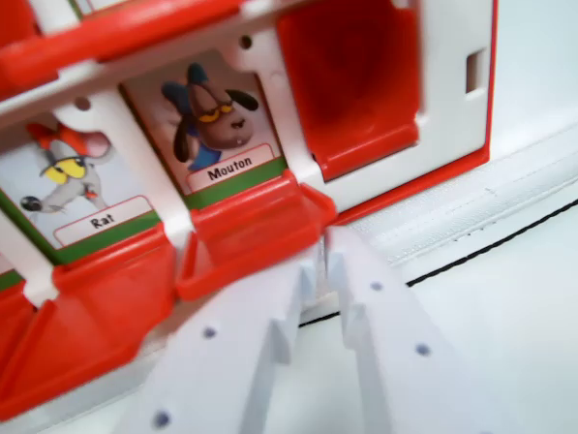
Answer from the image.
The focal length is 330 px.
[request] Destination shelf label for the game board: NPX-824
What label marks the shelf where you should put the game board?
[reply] The shelf is labelled NPX-824.
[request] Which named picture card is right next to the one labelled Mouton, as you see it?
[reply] The card labelled Rat
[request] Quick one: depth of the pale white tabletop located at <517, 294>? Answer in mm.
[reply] 106
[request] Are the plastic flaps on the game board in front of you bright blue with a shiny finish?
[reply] No, the flaps are red, not blue.
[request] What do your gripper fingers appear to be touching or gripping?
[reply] My fingertips appear to be at the edge of the red flap just below the Mouton card.
